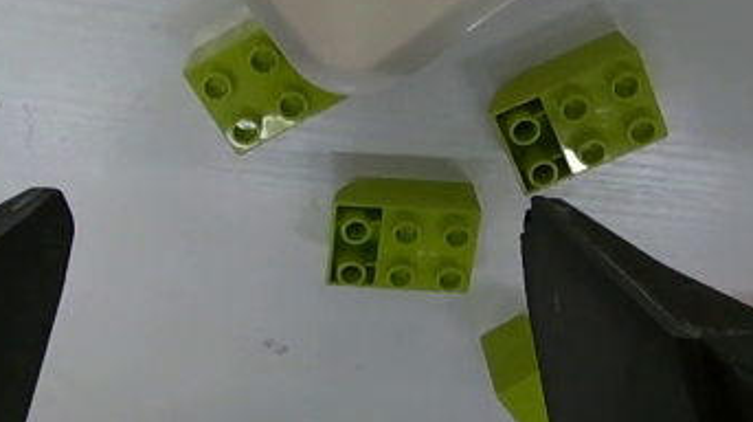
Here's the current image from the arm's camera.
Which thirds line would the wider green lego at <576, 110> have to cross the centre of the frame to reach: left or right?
Left.
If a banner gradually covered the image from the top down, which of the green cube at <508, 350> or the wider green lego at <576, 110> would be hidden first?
The wider green lego.
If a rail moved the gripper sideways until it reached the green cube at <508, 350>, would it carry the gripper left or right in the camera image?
Right.
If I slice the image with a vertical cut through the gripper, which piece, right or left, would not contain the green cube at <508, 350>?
Left.
